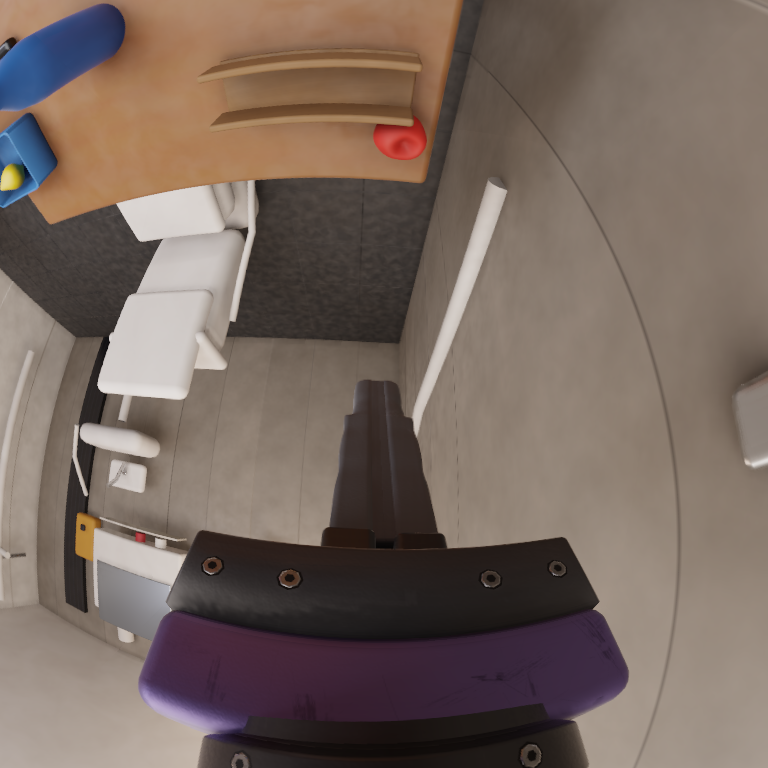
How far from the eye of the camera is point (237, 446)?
1911 millimetres

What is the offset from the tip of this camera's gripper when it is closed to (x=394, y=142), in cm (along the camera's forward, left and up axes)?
(6.6, -1.3, 21.7)

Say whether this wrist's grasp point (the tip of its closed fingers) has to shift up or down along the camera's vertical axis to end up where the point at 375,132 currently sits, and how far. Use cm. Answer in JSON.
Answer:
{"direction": "up", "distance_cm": 22.9}

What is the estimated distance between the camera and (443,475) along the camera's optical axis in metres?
0.89

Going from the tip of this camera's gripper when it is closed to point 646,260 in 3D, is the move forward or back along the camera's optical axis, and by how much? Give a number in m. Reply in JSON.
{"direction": "forward", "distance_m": 0.041}

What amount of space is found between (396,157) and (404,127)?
0.03 meters

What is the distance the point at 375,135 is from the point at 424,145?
0.04 metres

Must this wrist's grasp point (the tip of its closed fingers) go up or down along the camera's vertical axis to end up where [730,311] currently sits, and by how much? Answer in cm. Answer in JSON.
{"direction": "up", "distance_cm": 5.4}

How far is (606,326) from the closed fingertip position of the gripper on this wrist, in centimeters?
25.9

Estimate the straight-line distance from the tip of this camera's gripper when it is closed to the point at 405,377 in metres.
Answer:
1.68

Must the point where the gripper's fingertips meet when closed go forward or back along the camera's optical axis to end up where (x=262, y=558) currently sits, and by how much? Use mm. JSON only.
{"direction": "back", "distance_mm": 115}

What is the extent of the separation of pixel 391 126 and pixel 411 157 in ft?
0.13

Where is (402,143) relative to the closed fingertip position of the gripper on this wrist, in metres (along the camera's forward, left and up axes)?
(0.077, -0.021, 0.226)

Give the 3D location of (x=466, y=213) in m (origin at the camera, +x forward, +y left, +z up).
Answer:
(0.749, -0.212, 0.438)

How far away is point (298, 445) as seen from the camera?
1951 millimetres

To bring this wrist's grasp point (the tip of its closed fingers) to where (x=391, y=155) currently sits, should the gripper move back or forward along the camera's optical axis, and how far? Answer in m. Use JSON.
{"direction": "forward", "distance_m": 0.082}

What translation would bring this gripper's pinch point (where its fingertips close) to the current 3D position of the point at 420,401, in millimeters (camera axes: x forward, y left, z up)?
(1042, -139, -59)

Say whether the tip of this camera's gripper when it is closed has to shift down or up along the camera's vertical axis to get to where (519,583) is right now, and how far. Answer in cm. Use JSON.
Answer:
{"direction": "down", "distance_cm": 3.2}

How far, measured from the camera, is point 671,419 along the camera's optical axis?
0.613ft

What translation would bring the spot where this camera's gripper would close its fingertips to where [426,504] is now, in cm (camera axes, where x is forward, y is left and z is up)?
(-8.3, -1.5, -2.7)
